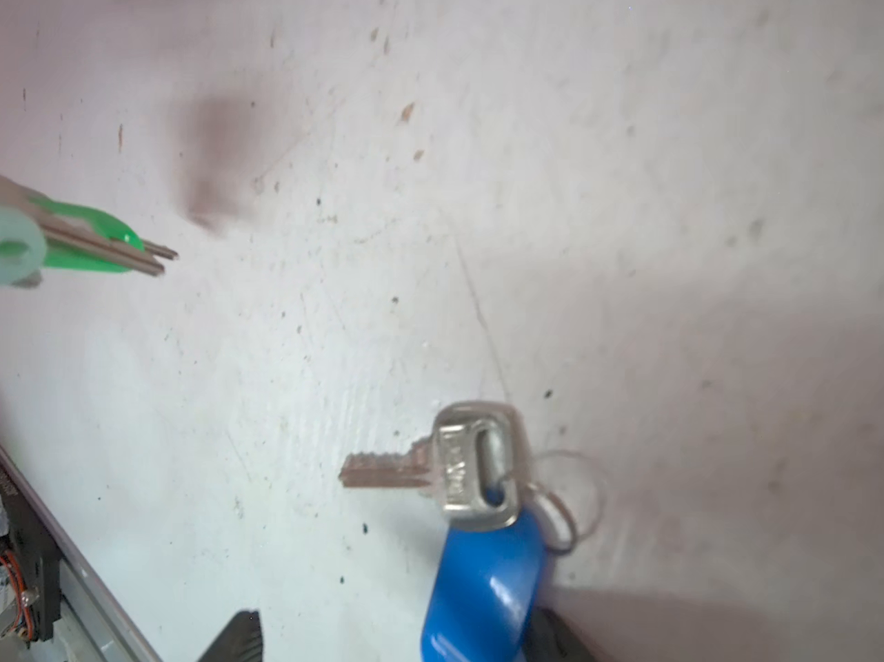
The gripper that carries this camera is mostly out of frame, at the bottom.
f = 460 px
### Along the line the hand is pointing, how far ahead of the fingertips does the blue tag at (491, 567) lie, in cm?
Still 0.6 centimetres.

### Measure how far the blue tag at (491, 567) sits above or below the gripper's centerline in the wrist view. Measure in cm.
Around 1.2 centimetres up, I think.

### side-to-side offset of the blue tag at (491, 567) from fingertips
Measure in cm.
Just about 2.2 centimetres to the right.

